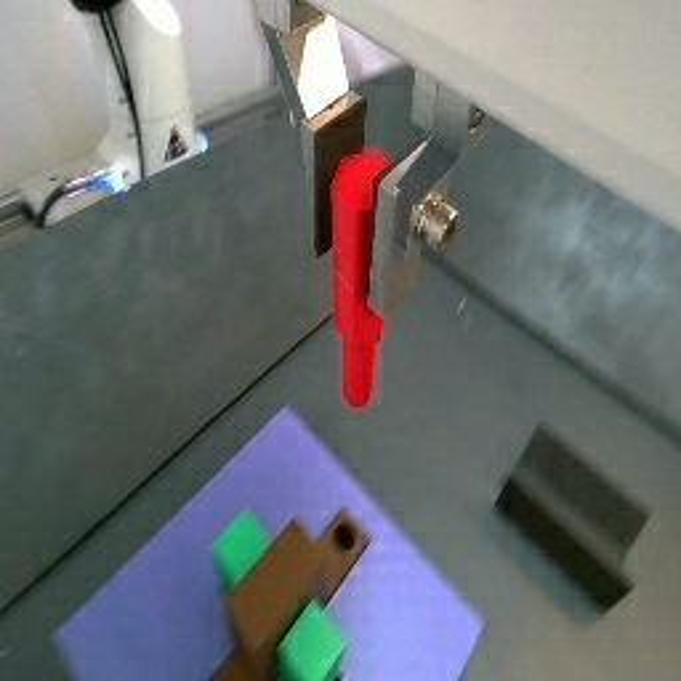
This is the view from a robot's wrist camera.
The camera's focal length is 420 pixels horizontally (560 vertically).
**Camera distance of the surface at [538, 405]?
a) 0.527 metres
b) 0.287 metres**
a)

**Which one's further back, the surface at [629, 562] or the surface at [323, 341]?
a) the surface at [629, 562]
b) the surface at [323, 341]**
b)

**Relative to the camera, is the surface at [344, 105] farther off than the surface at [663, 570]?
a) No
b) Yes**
a)

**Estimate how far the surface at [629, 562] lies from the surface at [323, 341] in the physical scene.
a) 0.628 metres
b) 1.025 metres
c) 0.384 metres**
c)

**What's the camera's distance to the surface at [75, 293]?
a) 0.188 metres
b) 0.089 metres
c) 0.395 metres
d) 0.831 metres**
c)

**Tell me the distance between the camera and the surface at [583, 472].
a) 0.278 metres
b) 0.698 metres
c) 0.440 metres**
c)

